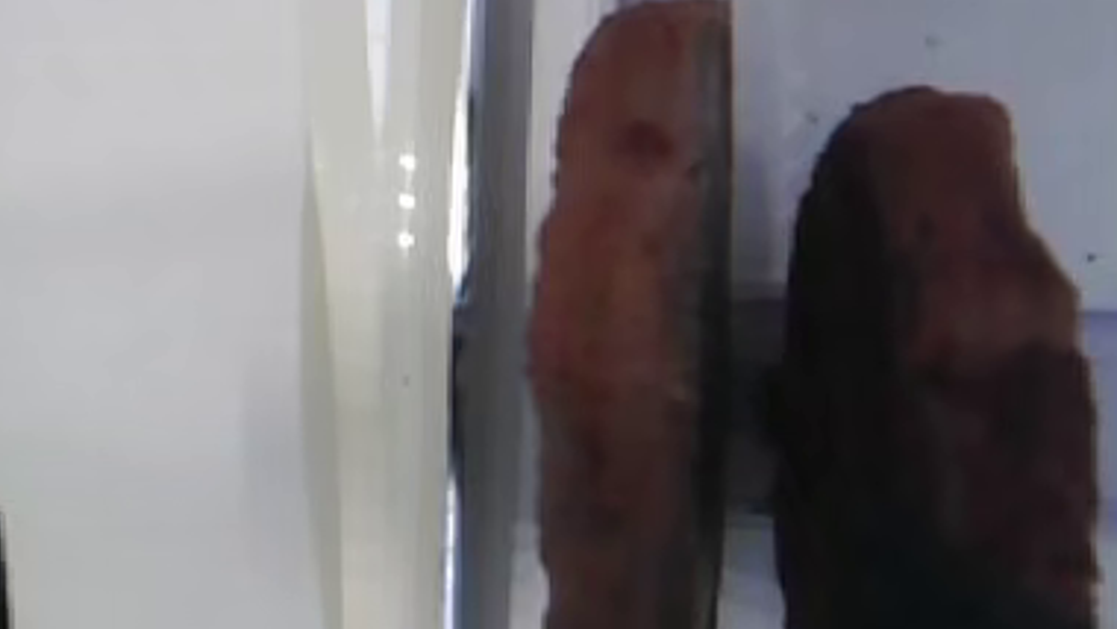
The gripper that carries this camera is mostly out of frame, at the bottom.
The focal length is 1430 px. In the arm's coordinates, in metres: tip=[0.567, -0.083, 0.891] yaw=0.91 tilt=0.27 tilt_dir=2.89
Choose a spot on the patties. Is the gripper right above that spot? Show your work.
Patties: pixel (636, 471)
Going straight down, the gripper lands at: (485, 377)
Offset right in the image ≈ 0.019 m
Offset up in the image ≈ 0.008 m (as if seen from straight overhead; perspective puts the point's pixel below the landing spot)
Image right, in the arm's axes = (cos(yaw), sin(yaw)) = (cos(0.91), sin(0.91)) = (0.614, 0.790)
Image up, in the arm's axes = (-sin(yaw), cos(yaw)) = (-0.790, 0.614)
Move = offset right * image right + offset up * image up = 0.019 * (0.614, 0.790) + 0.008 * (-0.790, 0.614) = (0.005, 0.020) m
Goal = tip + move = (0.567, -0.083) + (0.005, 0.020) = (0.572, -0.063) m
Length of the move = sqrt(0.005^2 + 0.020^2) = 0.021 m
Lined up (within 0.02 m)? 0.021 >= 0.02, so no
